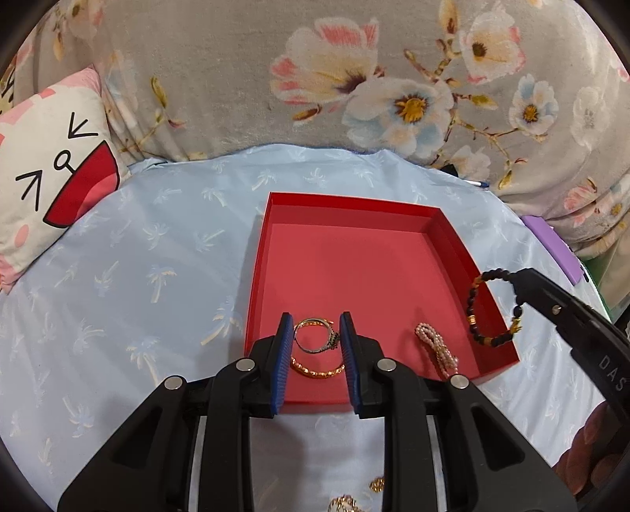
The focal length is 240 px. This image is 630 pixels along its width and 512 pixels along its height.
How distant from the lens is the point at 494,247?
1.148 ft

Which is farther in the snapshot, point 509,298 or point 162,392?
point 509,298

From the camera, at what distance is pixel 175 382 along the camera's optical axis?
6.5 cm

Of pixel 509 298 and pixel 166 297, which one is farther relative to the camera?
pixel 509 298

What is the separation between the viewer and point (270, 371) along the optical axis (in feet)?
0.254

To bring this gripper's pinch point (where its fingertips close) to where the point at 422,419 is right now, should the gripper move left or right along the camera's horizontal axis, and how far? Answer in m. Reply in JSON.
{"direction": "right", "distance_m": 0.030}

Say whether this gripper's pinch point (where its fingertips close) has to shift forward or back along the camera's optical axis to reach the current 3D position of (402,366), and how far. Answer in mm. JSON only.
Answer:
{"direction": "back", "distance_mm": 56}

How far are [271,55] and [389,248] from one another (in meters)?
0.359

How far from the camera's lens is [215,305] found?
225 millimetres

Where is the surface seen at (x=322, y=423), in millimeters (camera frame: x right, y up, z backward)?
(6, -132, -157)

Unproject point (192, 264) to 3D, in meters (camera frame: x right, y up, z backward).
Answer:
(-0.142, -0.010, -0.255)

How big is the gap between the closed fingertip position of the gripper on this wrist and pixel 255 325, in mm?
81

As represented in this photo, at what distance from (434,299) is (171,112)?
53.7 centimetres

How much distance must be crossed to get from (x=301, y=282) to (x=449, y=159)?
18.26 inches

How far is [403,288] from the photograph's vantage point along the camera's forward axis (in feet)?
0.873

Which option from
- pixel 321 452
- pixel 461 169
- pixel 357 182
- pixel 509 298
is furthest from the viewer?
pixel 461 169

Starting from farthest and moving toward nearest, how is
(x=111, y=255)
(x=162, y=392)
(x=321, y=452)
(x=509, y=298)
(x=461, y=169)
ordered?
(x=461, y=169) > (x=509, y=298) > (x=111, y=255) > (x=321, y=452) > (x=162, y=392)

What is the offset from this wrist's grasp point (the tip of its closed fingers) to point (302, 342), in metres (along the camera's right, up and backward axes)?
(-0.011, -0.043, -0.077)

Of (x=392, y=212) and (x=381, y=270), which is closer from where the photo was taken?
(x=381, y=270)

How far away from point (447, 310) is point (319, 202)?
0.208m

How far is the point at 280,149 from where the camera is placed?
43.6 cm

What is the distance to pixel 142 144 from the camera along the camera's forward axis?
15.13 inches

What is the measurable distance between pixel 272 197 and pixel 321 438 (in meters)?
0.267

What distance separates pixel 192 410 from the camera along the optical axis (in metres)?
0.062

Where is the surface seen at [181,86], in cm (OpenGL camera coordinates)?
(-24.1, 30.4, -30.7)

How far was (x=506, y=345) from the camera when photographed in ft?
0.567

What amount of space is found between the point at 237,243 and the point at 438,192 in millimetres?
357
